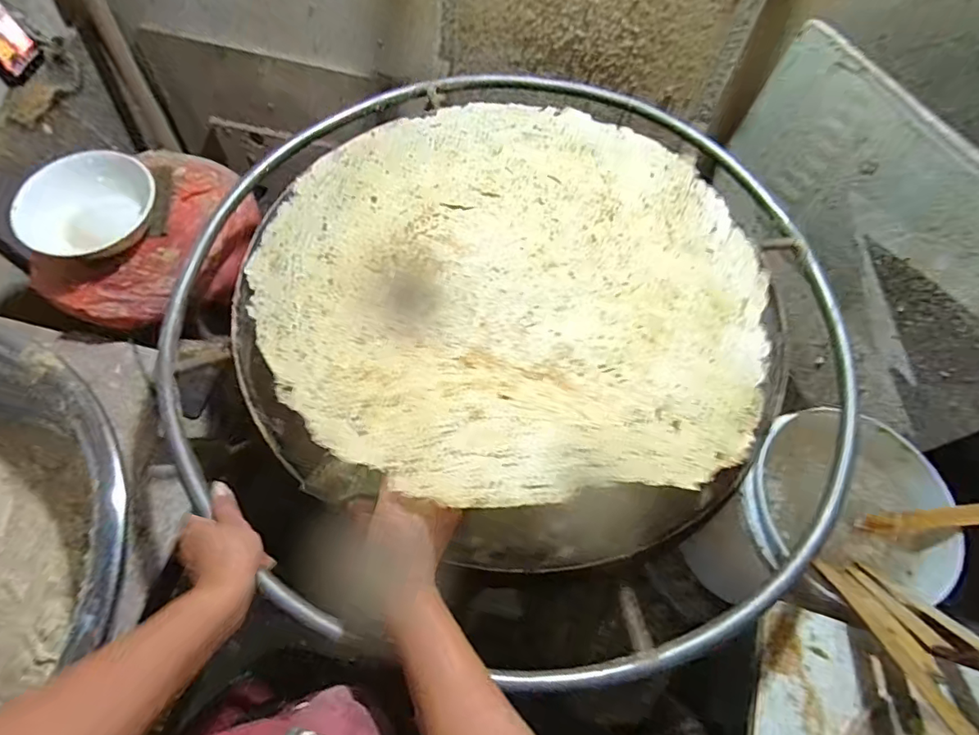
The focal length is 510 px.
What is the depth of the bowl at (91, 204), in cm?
75.1
